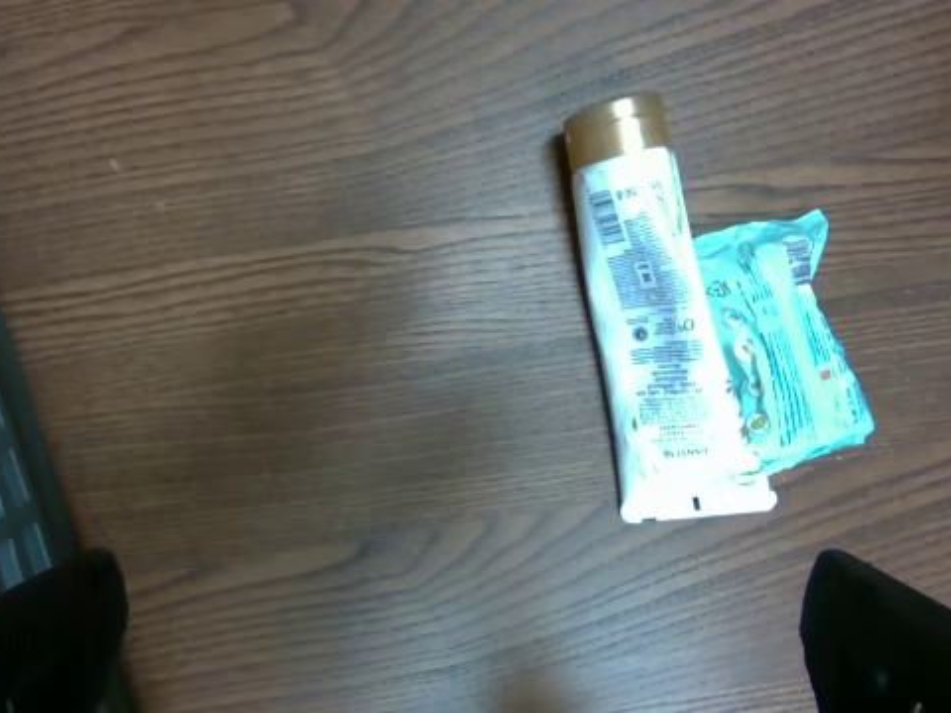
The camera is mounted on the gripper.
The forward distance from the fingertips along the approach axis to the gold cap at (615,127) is 24 centimeters.
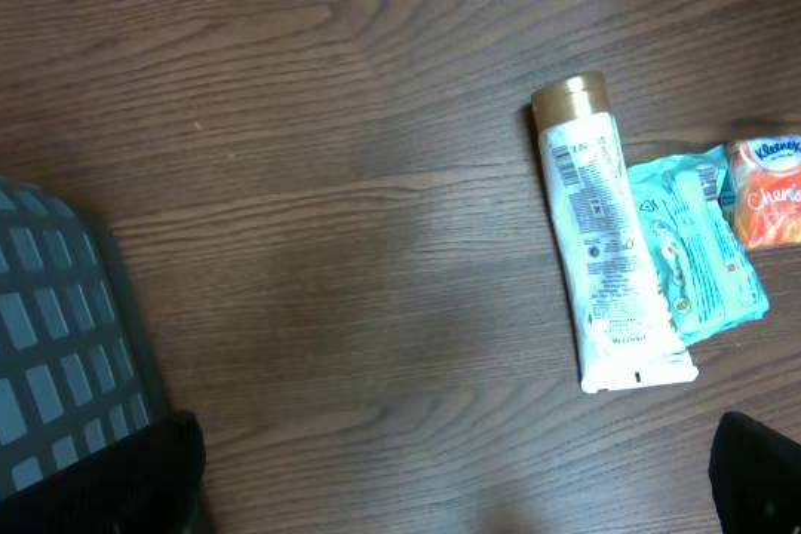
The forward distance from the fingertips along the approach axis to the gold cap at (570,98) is 24 centimeters.
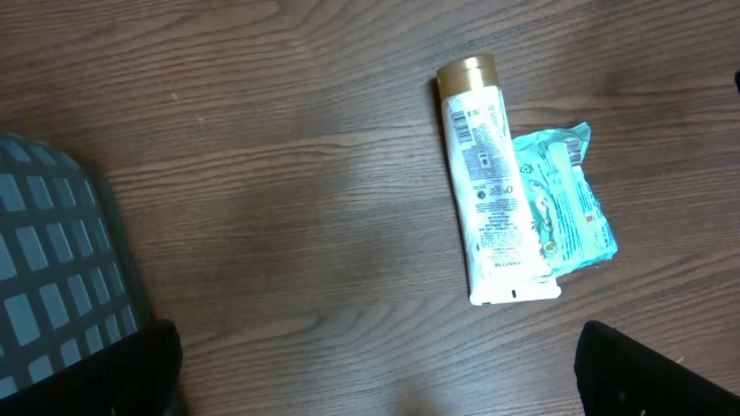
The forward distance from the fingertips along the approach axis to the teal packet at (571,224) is 21 centimeters.
